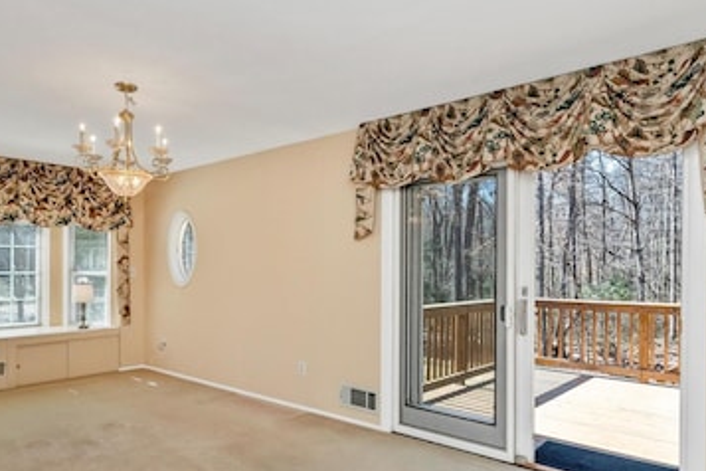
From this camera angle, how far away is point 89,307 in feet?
20.5

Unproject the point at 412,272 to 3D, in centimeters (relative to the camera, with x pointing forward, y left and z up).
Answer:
(430, -44, -30)

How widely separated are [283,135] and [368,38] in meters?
2.01

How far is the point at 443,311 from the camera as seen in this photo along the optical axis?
4214 mm

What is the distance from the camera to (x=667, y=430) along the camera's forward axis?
14.7 feet

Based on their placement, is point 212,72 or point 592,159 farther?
point 592,159

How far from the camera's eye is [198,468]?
329cm

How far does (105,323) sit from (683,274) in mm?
5808

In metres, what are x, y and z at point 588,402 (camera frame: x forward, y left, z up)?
(5.34, -2.20, -1.62)

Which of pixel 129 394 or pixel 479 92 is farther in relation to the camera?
pixel 129 394

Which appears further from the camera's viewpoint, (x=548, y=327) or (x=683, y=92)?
(x=548, y=327)

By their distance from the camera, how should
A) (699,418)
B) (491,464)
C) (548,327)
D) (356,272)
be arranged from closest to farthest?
(699,418) < (491,464) < (356,272) < (548,327)

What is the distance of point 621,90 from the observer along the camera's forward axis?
127 inches

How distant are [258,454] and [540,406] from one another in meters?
2.85

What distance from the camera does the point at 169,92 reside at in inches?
139

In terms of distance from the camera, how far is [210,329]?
224 inches

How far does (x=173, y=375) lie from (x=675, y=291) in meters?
6.27

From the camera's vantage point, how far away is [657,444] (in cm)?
413

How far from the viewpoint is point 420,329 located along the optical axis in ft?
13.9

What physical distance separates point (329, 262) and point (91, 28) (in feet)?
8.66

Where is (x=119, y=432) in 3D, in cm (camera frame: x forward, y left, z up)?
(394, 183, -154)

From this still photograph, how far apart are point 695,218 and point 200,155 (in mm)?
4161

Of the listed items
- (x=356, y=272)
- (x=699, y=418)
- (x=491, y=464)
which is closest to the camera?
(x=699, y=418)
